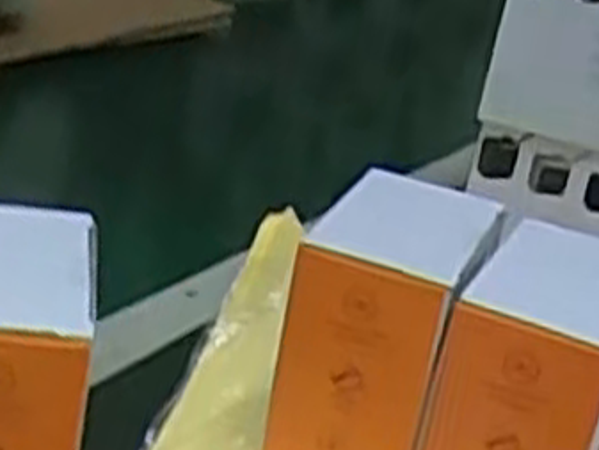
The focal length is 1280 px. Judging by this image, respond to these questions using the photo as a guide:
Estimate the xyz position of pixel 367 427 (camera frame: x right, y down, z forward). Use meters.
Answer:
(0.027, 0.080, 0.510)

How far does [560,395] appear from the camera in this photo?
0.47 metres

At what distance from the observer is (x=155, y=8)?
1.23 meters

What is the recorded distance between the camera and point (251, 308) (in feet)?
2.07

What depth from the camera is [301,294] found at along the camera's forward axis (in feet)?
1.65

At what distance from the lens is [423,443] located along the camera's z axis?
1.626ft

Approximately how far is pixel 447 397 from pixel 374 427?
0.127ft

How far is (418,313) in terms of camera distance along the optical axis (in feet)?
1.59

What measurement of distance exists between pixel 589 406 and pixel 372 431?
87 mm

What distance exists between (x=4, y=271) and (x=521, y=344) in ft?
0.65

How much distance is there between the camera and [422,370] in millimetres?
493

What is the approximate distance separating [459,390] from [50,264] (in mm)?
165

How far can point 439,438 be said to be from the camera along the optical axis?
19.33 inches

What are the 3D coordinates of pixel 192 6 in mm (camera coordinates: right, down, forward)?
(-101, -207, 1222)

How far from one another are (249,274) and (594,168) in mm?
191

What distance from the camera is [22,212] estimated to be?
0.49m

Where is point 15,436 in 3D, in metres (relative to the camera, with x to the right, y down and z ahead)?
(-0.098, 0.073, 0.437)

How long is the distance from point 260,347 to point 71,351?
0.18 meters
